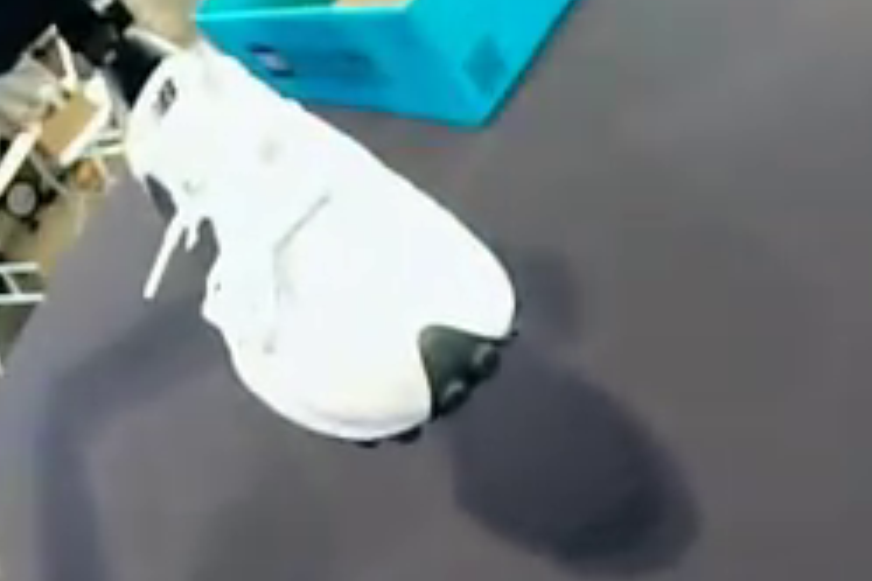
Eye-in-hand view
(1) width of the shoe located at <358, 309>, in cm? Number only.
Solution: 9.2
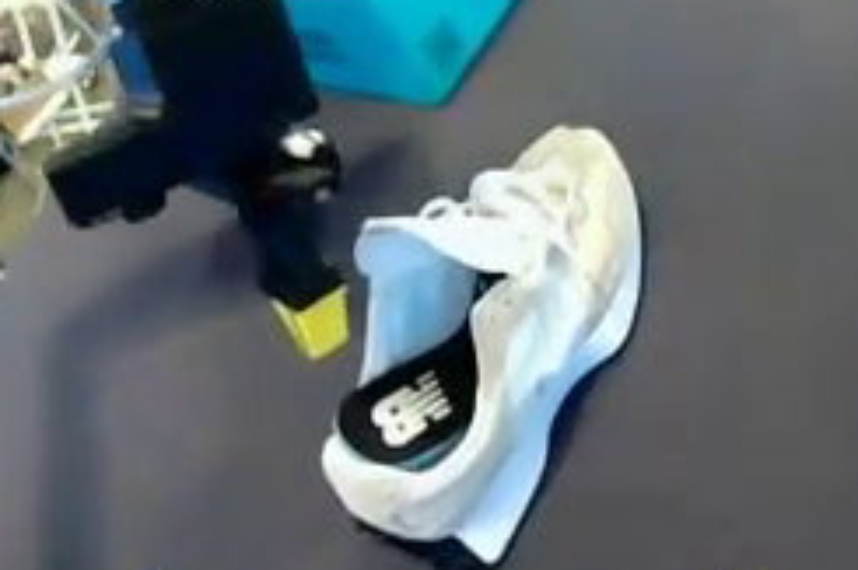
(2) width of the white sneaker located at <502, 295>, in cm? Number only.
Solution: 14.8
